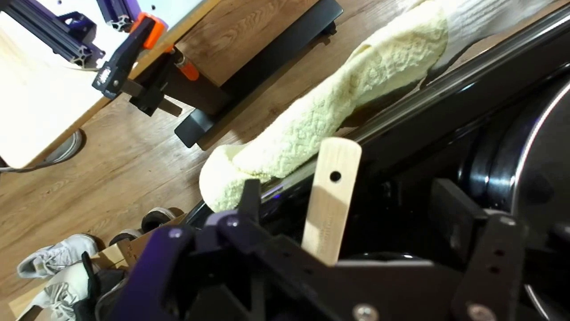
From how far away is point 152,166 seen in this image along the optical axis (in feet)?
4.088

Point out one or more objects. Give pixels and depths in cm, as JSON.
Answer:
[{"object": "spoon", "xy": [331, 205], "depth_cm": 16.5}]

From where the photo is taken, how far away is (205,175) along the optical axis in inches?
11.82

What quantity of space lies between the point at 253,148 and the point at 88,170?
4.008 feet

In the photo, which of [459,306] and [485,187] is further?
[485,187]

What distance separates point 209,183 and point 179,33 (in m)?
0.237

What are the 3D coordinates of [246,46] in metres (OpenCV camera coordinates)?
(-0.142, -0.394, 1.124)

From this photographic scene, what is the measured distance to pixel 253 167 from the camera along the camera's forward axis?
28.4 centimetres

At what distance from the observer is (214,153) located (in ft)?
1.065

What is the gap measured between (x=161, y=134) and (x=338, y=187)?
3.918ft

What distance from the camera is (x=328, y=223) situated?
0.166m

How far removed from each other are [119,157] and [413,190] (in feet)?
4.168

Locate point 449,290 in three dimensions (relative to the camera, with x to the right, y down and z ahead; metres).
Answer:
(0.042, 0.034, 0.085)

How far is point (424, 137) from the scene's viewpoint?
216 millimetres

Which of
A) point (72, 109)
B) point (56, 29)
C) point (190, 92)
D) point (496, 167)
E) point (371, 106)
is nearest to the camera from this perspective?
point (496, 167)

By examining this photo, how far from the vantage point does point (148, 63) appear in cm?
43.5

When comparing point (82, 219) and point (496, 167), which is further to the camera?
point (82, 219)

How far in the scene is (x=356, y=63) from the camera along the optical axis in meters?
0.281
